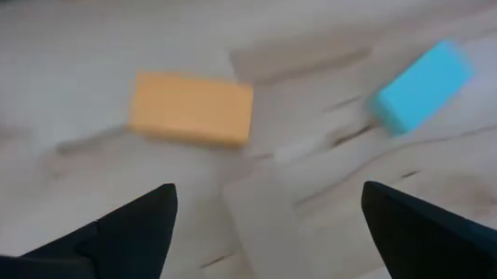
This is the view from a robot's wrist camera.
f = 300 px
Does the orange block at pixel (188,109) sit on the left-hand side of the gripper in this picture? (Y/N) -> Y
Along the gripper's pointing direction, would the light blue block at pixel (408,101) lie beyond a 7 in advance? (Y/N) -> N
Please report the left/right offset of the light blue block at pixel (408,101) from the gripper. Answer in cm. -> Right by 9.1 cm
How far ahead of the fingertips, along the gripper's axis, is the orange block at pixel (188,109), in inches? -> 2.1 in
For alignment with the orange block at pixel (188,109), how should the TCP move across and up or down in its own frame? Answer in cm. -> Left by 3.8 cm / up by 2.0 cm
